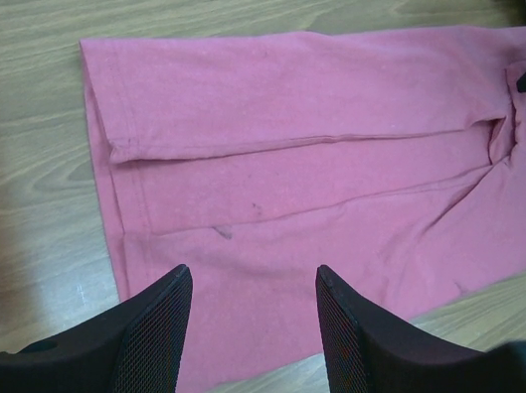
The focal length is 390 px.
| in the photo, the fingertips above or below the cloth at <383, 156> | below |
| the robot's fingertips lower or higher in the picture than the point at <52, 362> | higher |
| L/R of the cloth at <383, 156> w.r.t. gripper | right |
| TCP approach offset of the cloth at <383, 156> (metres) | 0.196 |
